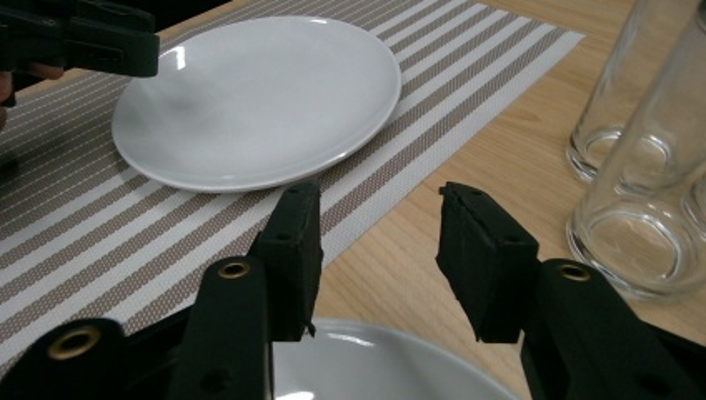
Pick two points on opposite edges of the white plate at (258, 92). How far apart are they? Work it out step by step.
Actual span: about 19.4 cm
Edges: (113, 140), (399, 68)
Span in pixels = sqrt((399 - 113)^2 + (140 - 68)^2) = 295 px
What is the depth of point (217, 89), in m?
0.28
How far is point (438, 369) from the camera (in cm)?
12.8
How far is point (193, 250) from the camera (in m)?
0.19
